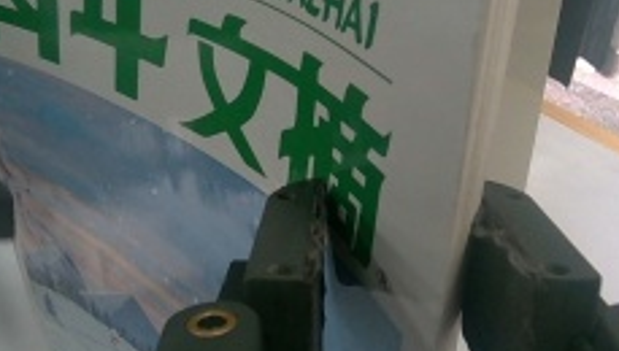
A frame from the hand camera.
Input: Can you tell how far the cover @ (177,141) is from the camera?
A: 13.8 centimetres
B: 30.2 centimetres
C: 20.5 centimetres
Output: A
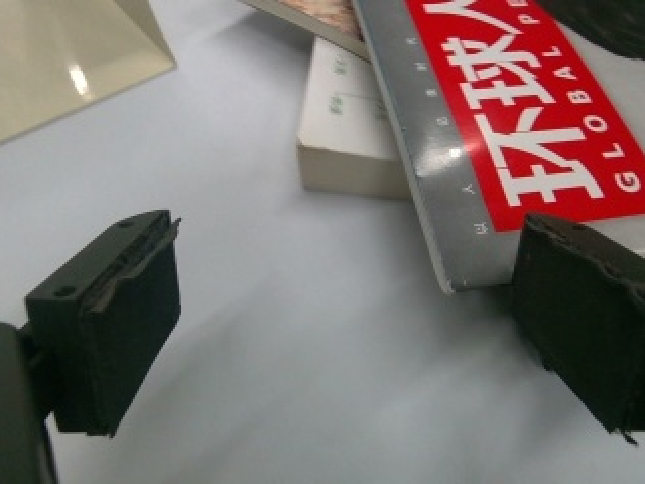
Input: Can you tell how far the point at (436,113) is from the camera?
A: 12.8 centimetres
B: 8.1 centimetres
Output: A
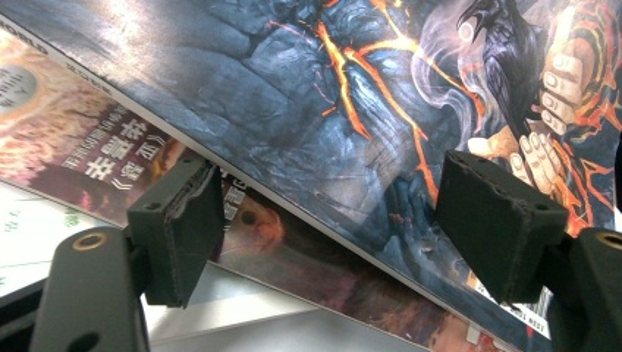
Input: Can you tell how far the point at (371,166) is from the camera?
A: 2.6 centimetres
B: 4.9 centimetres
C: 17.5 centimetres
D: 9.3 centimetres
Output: D
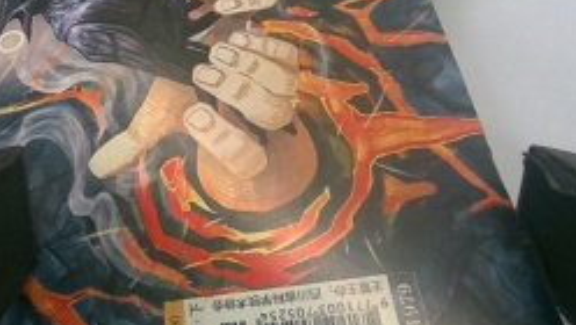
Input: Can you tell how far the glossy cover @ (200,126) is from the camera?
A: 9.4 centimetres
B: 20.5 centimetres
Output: A
